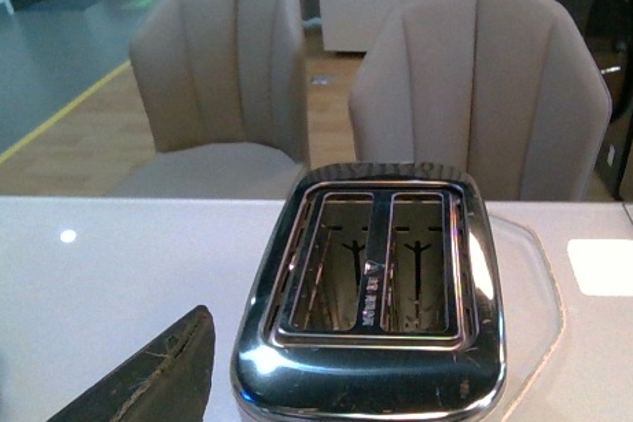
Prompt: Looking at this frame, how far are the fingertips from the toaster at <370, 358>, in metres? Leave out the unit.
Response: 0.20

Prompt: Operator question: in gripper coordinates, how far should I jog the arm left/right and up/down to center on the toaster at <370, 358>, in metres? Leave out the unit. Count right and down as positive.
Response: [-0.02, 0.14]

